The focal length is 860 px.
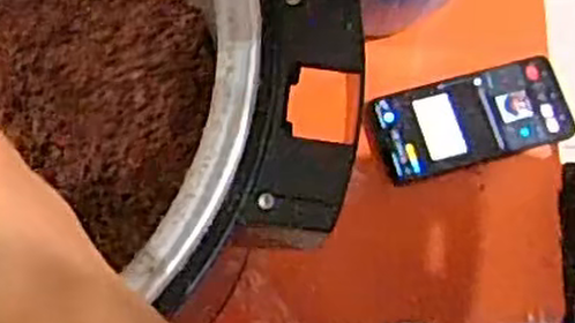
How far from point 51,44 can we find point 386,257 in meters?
0.324

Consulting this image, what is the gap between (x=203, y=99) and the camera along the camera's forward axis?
0.496 metres

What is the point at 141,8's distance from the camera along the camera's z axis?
52.2cm

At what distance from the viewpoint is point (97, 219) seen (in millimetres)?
506

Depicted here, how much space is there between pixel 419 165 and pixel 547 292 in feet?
0.472

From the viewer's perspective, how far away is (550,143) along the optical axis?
2.431 feet

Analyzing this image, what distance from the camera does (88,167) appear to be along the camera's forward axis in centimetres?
52.8

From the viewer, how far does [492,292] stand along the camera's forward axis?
2.339 ft

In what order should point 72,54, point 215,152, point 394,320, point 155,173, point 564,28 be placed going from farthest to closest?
point 564,28 > point 394,320 > point 72,54 > point 155,173 > point 215,152

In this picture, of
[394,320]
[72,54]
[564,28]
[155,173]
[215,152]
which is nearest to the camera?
[215,152]

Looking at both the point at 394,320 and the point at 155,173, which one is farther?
the point at 394,320

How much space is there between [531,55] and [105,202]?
0.418 metres

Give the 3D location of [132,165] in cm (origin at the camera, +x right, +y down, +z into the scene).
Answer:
(-9.4, 0.2, 51.3)

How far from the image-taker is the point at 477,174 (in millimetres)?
738

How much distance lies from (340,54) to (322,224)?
84 millimetres

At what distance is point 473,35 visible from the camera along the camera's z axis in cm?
75.1

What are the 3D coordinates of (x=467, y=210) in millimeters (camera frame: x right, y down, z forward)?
(150, 41, 731)

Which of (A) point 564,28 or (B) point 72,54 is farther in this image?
(A) point 564,28

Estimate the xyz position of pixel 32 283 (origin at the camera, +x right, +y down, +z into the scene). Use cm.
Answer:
(-8.1, 3.9, 27.1)

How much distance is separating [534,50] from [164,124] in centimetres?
38.4

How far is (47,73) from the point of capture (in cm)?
56.5

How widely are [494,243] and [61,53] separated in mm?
387

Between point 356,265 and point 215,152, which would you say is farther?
point 356,265
